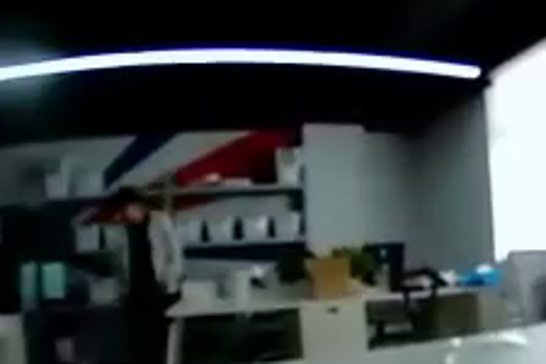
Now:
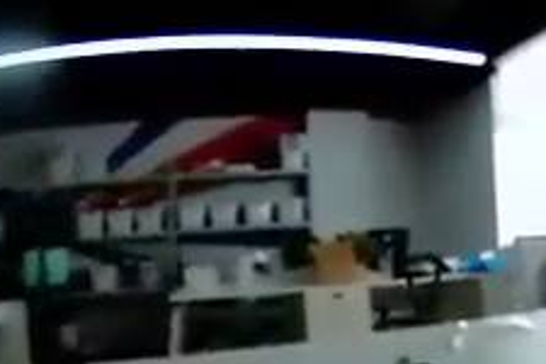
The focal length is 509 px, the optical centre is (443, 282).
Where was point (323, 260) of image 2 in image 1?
[319, 275]
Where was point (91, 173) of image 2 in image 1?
[87, 187]
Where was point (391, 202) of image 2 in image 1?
[387, 216]
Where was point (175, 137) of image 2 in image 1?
[171, 150]
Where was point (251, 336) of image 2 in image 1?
[247, 352]
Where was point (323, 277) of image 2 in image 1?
[319, 292]
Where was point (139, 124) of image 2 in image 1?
[135, 139]
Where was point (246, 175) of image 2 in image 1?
[242, 190]
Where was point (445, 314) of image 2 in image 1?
[441, 329]
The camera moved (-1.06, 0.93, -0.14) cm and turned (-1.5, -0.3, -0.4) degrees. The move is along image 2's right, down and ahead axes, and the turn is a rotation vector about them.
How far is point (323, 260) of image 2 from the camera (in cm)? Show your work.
Match in image 1: (319, 275)
Lens distortion: small
Without the rotation = (319, 275) rotated by (1.5, 0.3, 0.4) degrees = (322, 261)
Disparity in x = 322 - 323 = -1 px, too small to triangulate
Estimated depth ≈ 302.2 cm
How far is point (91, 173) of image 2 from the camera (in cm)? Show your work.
Match in image 1: (87, 187)
Lens distortion: too large to triangulate
Estimated depth ≈ 413.5 cm
